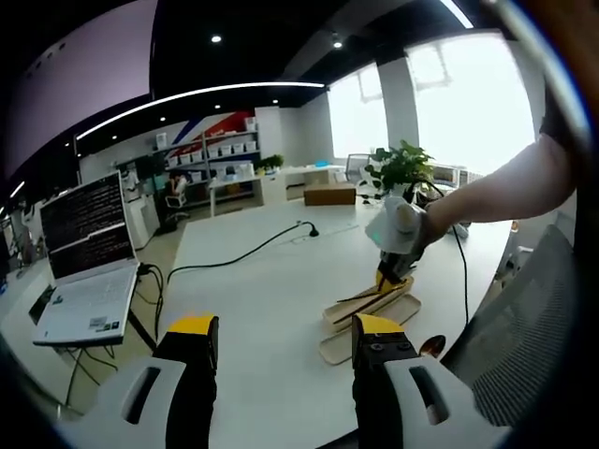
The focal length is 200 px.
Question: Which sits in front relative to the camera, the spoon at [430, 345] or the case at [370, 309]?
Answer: the spoon

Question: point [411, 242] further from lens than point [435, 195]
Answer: no

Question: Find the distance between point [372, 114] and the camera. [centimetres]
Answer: 322.6 cm

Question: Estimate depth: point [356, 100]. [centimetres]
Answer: 352.2 cm

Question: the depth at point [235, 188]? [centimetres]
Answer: 524.6 cm

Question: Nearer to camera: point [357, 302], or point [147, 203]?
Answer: point [357, 302]

